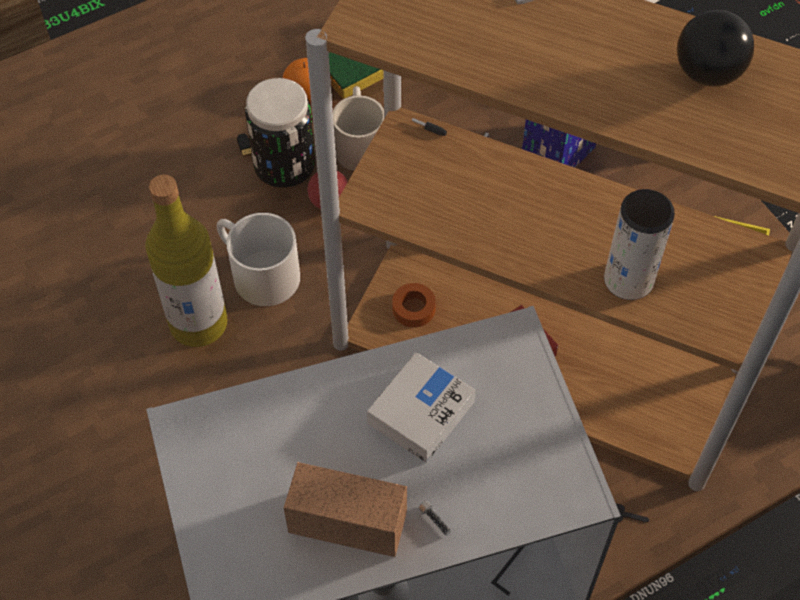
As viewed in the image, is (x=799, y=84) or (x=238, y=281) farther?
(x=238, y=281)

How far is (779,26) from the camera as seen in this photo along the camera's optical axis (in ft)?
10.07

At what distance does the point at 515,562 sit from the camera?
1.57 meters

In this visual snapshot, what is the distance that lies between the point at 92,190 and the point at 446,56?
79.0 centimetres

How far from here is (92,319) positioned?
174.9 cm

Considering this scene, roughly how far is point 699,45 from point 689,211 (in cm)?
34.8

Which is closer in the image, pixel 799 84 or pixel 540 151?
pixel 799 84

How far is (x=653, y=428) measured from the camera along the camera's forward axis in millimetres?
1651

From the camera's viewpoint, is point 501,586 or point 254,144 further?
point 254,144

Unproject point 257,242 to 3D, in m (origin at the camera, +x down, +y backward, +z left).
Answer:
(-0.076, -1.779, 0.189)

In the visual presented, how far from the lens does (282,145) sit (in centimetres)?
176.9

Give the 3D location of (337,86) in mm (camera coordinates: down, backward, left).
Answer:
(-307, -1928, 90)

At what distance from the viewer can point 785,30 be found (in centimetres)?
306.3

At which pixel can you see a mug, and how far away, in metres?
[358,123], 1.890 metres

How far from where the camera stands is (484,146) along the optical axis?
152.2cm

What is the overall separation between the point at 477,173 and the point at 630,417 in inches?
15.05

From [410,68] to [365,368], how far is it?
0.33m

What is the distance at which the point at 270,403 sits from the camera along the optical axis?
1.36m
